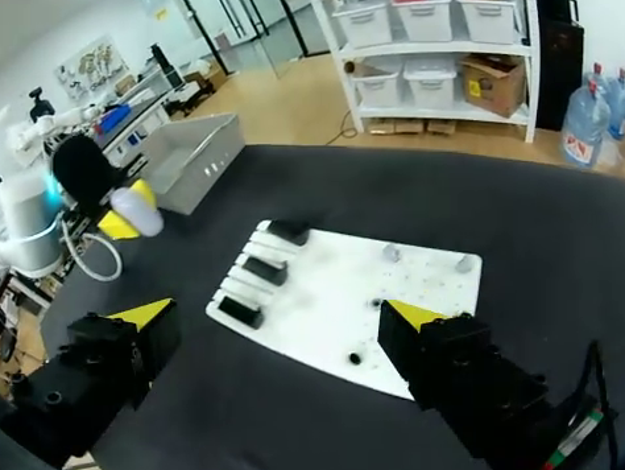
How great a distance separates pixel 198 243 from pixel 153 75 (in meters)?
4.088

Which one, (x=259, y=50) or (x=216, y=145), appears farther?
(x=259, y=50)

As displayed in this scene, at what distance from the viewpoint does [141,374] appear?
6.7cm

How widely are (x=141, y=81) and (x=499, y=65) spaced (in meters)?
4.273

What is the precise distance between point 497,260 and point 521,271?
3.2 centimetres

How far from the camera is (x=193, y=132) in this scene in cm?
64.1

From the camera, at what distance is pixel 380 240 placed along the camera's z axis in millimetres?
331

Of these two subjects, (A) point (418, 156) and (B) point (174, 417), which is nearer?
(B) point (174, 417)

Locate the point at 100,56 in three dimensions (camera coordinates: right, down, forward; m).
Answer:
(-3.103, -2.581, 2.576)

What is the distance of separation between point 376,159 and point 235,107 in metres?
2.797

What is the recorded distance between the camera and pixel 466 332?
0.230 ft

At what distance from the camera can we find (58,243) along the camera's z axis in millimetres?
301

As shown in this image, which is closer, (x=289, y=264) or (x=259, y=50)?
(x=289, y=264)

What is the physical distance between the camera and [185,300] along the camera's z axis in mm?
366

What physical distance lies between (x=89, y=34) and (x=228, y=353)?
4.753 meters

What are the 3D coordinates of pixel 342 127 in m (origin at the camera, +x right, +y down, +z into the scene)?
(0.218, -0.749, 1.852)

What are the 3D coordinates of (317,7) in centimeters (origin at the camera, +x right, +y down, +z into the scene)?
(5.4, -118.6, 110.9)

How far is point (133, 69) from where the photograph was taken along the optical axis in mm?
3136

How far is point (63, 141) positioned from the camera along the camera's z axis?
20.3 cm

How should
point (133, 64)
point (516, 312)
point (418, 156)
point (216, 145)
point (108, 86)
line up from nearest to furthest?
point (516, 312)
point (418, 156)
point (216, 145)
point (108, 86)
point (133, 64)

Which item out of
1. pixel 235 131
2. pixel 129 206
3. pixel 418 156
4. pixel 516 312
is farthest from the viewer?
pixel 235 131

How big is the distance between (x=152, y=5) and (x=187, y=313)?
501.3 cm

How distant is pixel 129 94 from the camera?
299.1 centimetres
